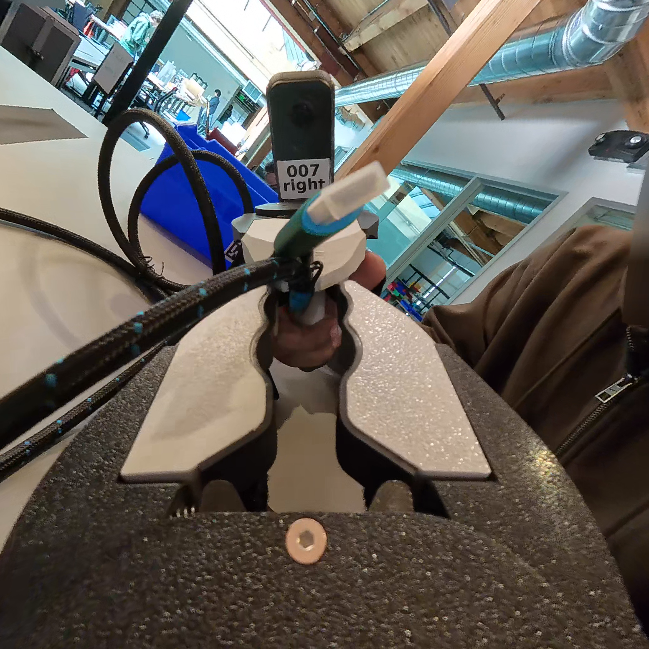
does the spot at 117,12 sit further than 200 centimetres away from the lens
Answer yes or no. Yes
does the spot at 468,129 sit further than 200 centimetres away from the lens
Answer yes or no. Yes
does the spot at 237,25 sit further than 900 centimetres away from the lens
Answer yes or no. No
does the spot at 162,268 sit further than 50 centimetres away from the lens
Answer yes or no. No
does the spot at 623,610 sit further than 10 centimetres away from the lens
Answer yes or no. No
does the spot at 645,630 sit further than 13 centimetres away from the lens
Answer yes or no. Yes
